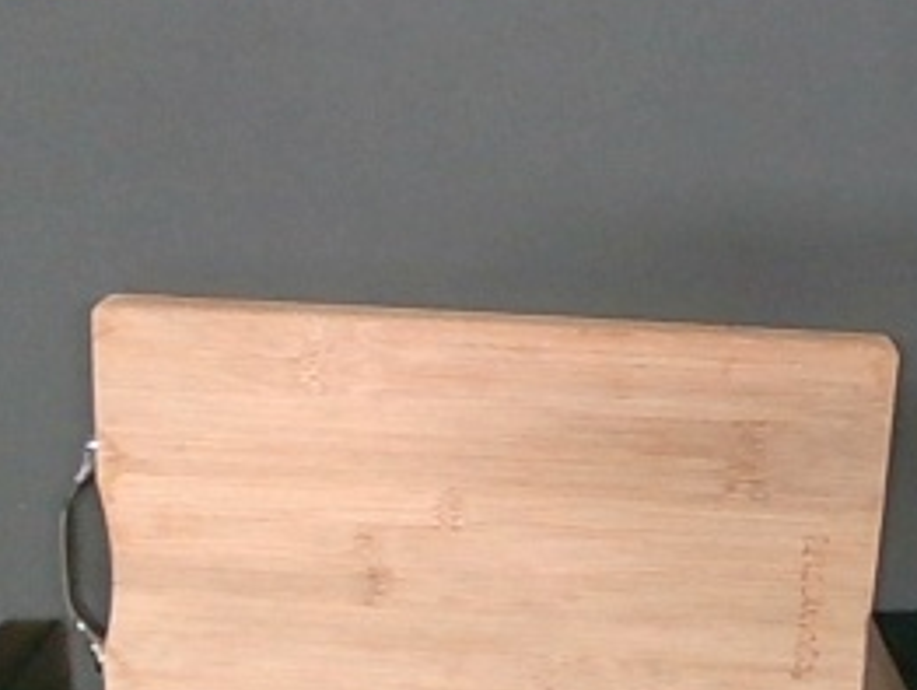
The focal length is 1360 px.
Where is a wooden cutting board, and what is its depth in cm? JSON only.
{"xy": [498, 576], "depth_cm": 57.5}
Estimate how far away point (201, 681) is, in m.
0.591
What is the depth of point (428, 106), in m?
0.549
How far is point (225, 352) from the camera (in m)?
0.558
